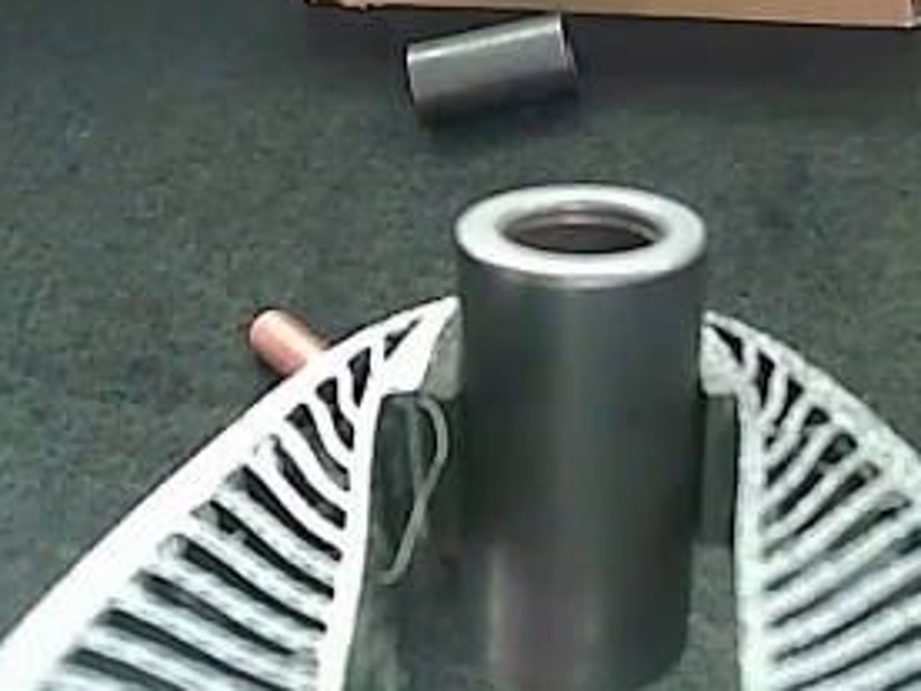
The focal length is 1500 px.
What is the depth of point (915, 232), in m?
0.28
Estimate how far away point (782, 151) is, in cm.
30.6
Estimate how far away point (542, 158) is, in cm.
31.8
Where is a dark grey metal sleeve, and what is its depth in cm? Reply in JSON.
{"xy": [578, 455], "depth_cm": 11.5}
